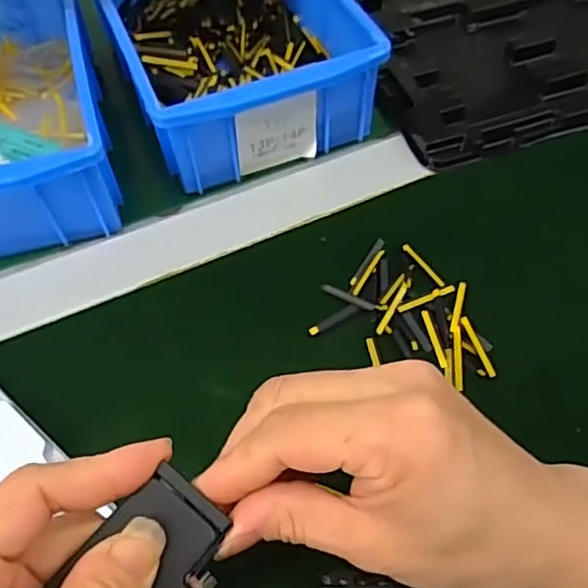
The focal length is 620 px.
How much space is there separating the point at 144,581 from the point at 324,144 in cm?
27.8

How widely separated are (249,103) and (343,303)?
117mm

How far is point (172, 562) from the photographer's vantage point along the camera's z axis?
18.7 centimetres

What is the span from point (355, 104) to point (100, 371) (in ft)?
0.69

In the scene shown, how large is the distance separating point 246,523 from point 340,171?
0.25 meters

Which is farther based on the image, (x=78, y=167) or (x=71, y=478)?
(x=78, y=167)

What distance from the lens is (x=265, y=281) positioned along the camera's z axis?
33.6 cm

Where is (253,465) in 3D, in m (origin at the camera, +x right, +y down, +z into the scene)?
(-0.012, 0.053, 0.184)

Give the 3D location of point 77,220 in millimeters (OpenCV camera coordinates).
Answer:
(-117, -38, 346)

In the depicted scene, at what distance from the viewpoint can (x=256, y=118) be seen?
1.158 feet

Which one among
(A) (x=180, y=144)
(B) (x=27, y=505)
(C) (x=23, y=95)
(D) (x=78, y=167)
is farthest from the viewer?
(C) (x=23, y=95)

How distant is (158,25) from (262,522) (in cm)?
36.3

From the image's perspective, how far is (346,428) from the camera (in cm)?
17.4

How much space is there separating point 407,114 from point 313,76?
0.08 meters

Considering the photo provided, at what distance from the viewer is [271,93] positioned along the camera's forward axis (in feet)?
1.11

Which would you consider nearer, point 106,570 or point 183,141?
point 106,570

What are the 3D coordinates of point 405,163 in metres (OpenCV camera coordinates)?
(0.069, -0.078, 0.386)

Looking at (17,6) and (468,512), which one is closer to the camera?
(468,512)

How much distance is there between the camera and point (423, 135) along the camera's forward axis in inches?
15.06

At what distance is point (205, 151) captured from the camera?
0.35 m

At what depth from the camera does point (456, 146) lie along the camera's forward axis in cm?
38.2

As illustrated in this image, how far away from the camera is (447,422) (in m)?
0.17

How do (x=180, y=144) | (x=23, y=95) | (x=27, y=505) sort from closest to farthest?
1. (x=27, y=505)
2. (x=180, y=144)
3. (x=23, y=95)
